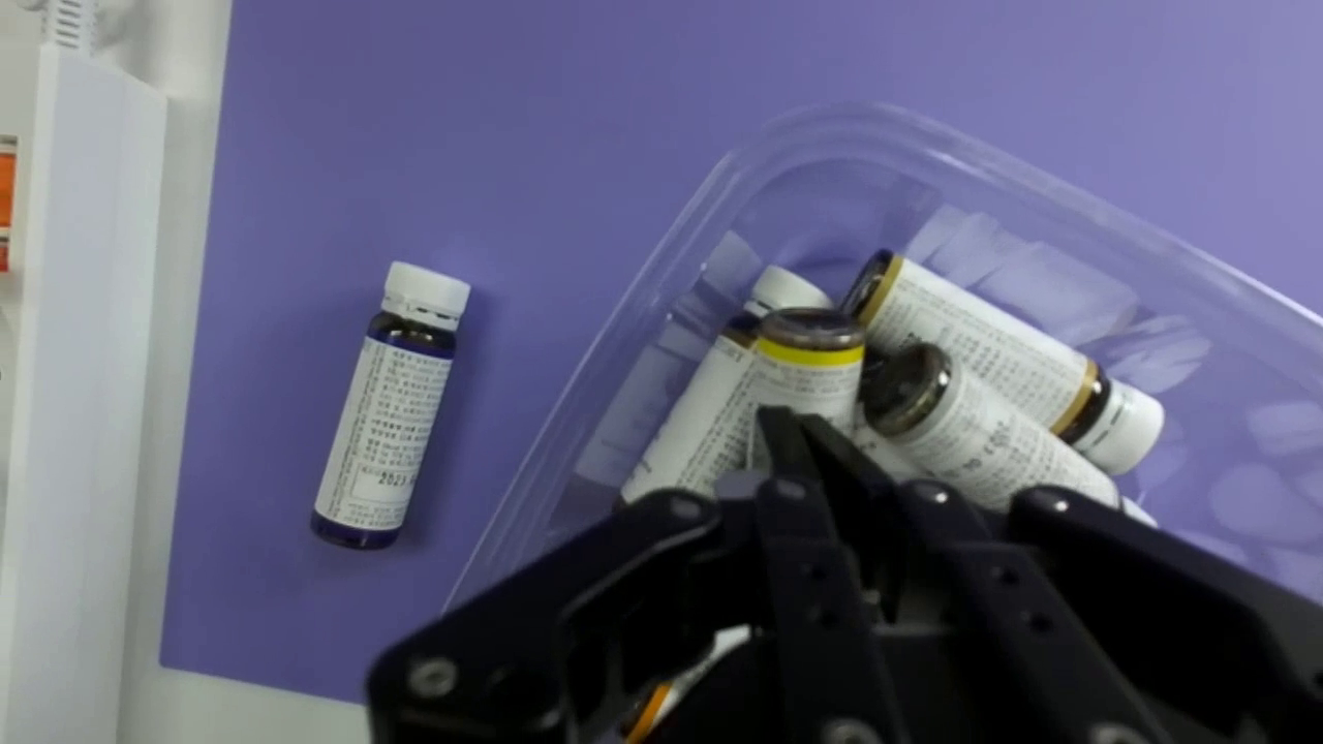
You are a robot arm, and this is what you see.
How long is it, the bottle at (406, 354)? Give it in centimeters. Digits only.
7.8
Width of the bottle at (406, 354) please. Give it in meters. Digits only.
0.023
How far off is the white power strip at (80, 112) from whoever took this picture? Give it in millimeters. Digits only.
207
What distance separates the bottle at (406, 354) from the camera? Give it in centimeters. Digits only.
20.2
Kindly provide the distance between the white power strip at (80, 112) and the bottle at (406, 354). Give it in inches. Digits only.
4.4
